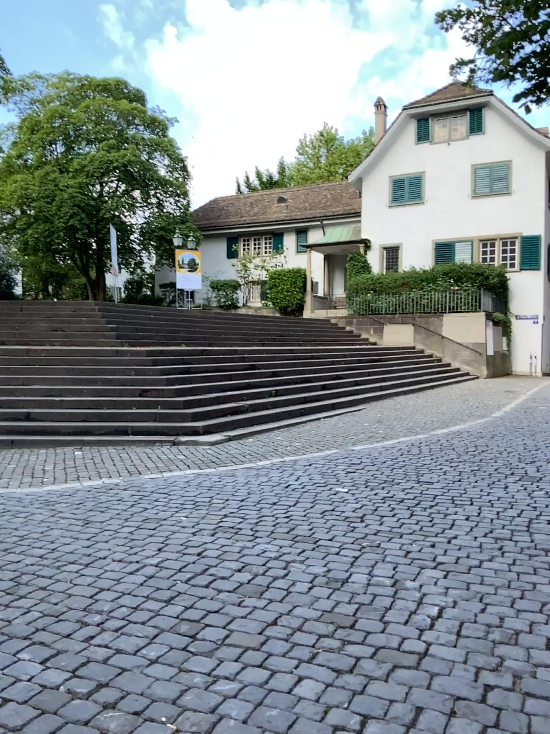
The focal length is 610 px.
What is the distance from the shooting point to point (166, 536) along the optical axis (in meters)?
4.43

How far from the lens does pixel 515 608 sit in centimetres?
312

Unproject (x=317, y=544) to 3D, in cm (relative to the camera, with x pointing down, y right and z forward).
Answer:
(124, 29, 420)

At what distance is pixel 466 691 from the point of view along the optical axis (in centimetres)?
243

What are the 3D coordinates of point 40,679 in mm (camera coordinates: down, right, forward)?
(1318, -990, 2547)

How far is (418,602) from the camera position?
324cm

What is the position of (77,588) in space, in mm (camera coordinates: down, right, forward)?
(1278, -1141, 3486)

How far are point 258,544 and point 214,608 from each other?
1041 millimetres

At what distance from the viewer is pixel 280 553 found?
158 inches

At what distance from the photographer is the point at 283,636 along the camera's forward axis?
2.88 m

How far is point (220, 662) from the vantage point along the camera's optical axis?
2662 mm

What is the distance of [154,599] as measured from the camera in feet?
10.9

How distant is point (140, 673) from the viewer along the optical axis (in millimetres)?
2586

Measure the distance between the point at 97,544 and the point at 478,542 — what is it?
2.62 metres
